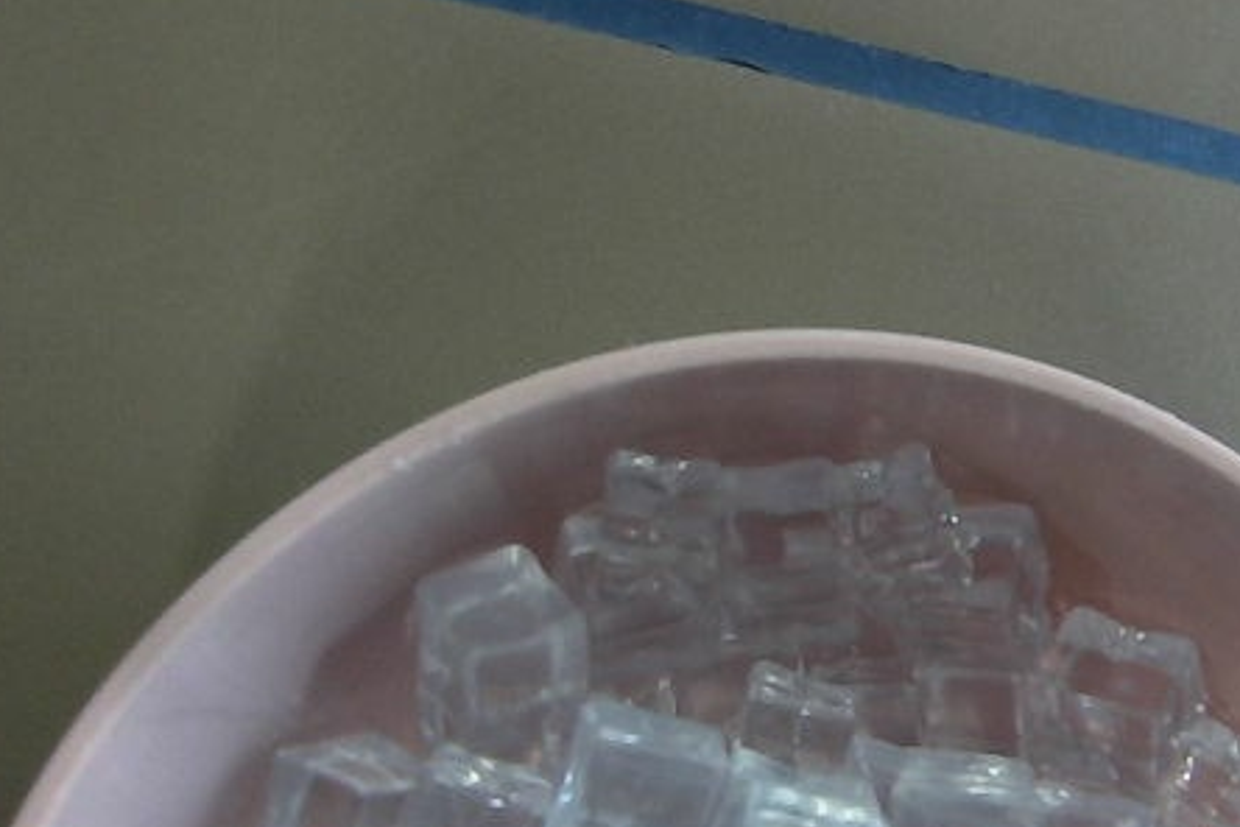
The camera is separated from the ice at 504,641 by 20.4 cm.
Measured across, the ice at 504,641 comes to 2.6 cm.
